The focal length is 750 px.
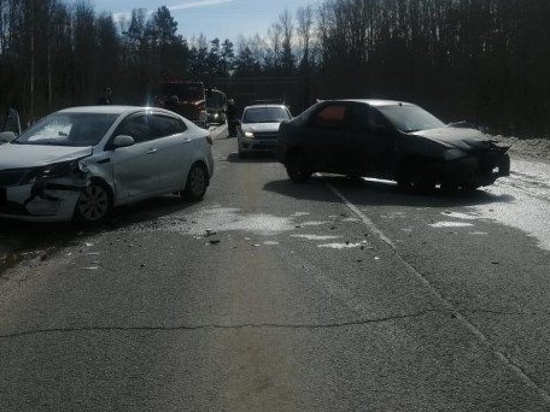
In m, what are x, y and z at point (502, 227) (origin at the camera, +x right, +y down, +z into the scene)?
(3.03, 0.28, 10.27)

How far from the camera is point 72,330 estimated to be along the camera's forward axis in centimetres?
559

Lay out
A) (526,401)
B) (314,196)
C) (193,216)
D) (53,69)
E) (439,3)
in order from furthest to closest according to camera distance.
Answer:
(439,3) > (53,69) > (314,196) > (193,216) > (526,401)

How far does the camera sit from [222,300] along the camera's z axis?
6464 millimetres

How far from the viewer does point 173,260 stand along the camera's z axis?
8.21 m

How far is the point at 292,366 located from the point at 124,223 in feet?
21.5

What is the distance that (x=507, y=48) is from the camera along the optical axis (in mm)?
59080

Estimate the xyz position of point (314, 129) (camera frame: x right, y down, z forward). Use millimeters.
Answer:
(816, -1606, 15825)

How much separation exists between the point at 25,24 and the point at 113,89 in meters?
33.5

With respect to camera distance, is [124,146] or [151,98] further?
[151,98]

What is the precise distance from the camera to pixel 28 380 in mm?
4561

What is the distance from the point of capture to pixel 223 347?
5.18m

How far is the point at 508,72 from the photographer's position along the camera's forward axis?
55758mm

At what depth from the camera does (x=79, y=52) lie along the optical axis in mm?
68412

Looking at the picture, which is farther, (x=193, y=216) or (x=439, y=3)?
(x=439, y=3)

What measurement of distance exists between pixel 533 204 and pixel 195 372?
9138mm

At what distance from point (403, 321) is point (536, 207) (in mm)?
6971

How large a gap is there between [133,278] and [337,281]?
1977 millimetres

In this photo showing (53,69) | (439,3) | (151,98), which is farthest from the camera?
(439,3)

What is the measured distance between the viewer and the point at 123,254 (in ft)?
28.1

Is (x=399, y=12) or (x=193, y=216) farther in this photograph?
(x=399, y=12)

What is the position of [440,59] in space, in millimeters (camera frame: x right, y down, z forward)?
(15372, -13628, 70738)

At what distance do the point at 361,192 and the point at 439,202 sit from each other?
78.4 inches
